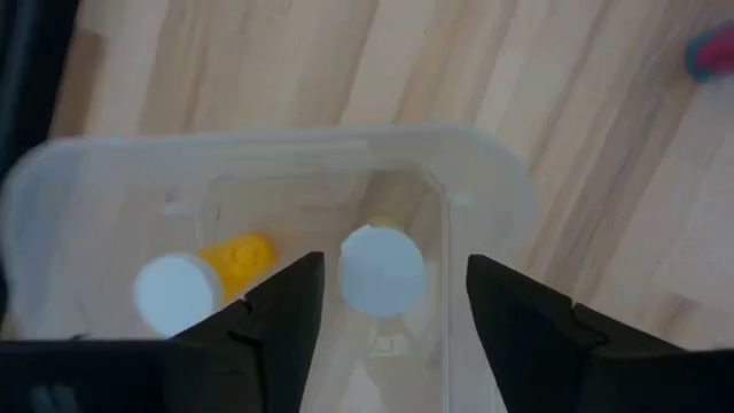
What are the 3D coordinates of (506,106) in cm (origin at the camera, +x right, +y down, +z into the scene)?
(6.2, -4.7, 16.7)

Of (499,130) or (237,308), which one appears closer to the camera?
(237,308)

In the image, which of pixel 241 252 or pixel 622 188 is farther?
pixel 622 188

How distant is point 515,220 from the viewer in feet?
0.565

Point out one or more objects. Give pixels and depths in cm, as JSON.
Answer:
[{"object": "white-capped bottle", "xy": [381, 272], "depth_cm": 11.1}]

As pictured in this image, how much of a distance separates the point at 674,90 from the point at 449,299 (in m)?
0.138

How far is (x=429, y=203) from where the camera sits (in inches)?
6.80

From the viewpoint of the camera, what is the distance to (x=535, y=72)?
0.165 m

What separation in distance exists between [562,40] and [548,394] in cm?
15.3

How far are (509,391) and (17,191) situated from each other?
23.1cm

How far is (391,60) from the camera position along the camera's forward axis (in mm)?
167

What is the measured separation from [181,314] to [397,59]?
0.438ft

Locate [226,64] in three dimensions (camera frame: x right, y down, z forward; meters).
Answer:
(-0.066, -0.067, 0.170)

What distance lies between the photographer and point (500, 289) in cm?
8.5

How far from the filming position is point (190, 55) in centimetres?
17.0

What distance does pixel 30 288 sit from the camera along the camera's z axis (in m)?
0.186

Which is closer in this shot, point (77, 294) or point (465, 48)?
point (465, 48)

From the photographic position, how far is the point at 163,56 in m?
0.171
